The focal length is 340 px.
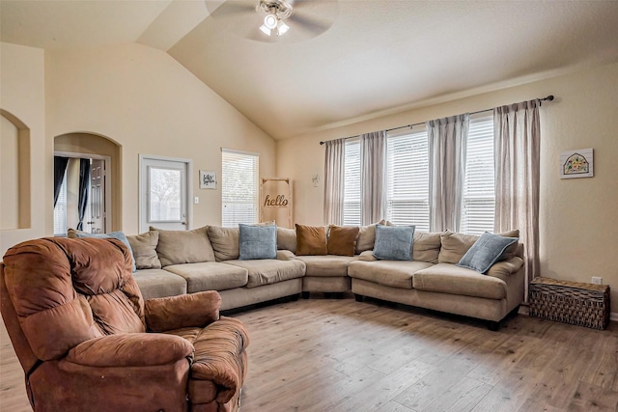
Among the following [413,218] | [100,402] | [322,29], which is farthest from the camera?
[413,218]

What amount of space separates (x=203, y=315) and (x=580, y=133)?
4095 millimetres

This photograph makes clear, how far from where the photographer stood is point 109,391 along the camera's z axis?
53.4 inches

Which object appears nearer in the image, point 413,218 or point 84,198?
point 413,218

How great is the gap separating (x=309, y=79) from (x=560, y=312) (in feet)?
13.9

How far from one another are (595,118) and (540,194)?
2.99 ft

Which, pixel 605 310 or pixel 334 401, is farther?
pixel 605 310

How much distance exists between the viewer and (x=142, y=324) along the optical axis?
199 centimetres

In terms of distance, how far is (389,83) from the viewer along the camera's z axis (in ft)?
15.3

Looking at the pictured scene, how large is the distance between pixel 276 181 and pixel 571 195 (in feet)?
16.4

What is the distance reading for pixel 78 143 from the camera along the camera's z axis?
5.40 m

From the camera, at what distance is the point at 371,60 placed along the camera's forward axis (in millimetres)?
4363

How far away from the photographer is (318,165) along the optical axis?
6.46m

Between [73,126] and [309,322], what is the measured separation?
4.24 meters

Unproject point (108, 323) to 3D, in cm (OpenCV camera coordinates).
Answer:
(-100, 59, 171)

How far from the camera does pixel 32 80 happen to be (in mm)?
4344

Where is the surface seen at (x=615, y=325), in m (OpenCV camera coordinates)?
(2.93, 1.15, 3.28)

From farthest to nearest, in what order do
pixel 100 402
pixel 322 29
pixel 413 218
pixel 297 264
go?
1. pixel 413 218
2. pixel 297 264
3. pixel 322 29
4. pixel 100 402

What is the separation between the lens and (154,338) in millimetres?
1429

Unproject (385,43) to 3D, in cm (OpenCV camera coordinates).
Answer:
(90, -191, 403)

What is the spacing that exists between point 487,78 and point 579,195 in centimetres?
166

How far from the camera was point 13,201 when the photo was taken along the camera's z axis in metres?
4.39

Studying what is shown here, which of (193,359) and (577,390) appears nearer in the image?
(193,359)
